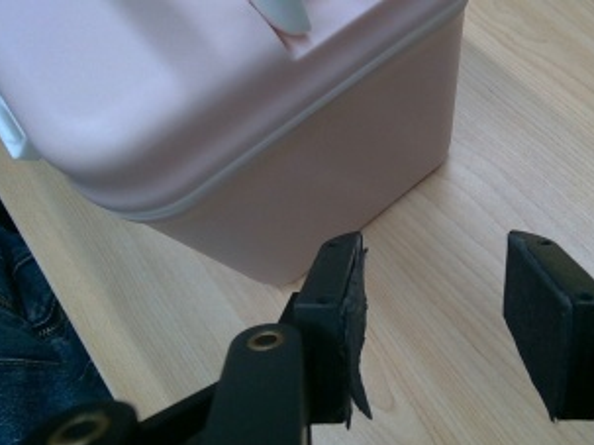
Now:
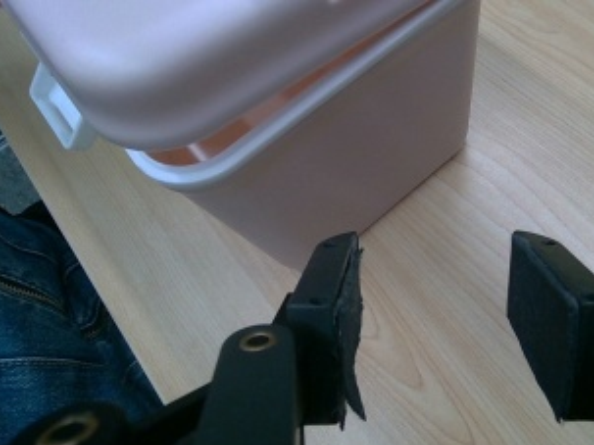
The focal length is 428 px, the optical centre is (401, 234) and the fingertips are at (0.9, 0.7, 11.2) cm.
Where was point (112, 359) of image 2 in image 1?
[71, 356]
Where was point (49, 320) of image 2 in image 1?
out of view
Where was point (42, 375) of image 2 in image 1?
out of view
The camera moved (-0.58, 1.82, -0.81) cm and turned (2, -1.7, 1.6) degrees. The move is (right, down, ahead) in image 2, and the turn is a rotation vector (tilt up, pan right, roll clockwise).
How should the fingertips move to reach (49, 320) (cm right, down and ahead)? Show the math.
In image 1: out of view, so can't triangulate
Depth: about 25.5 cm
Right of the camera: about -21.2 cm
Down from the camera: about 5.2 cm
Offset = (right, down, depth) - fingertips = (-21.2, 5.2, 25.5) - (0.9, 0.7, 11.2) = (-22.1, 4.5, 14.3) cm
If I closed now, would that point be between the fingertips? no
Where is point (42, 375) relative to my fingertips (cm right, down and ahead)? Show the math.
In image 1: out of view, so can't triangulate
Depth: about 23.4 cm
Right of the camera: about -19.9 cm
Down from the camera: about 7.8 cm
Offset = (right, down, depth) - fingertips = (-19.9, 7.8, 23.4) - (0.9, 0.7, 11.2) = (-20.8, 7.1, 12.2) cm
If I closed now, would that point be between the fingertips? no
